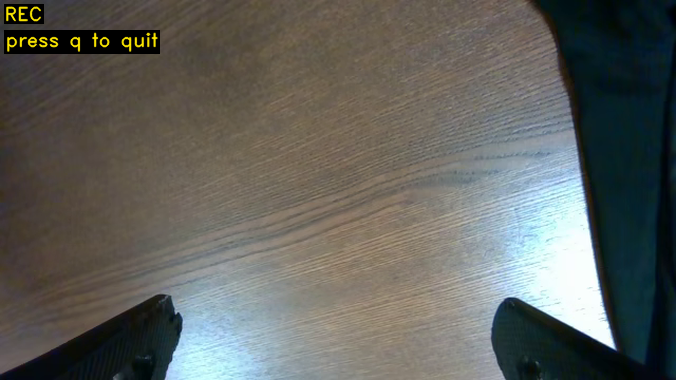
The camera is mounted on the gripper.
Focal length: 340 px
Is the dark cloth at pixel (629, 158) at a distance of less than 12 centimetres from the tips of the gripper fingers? No
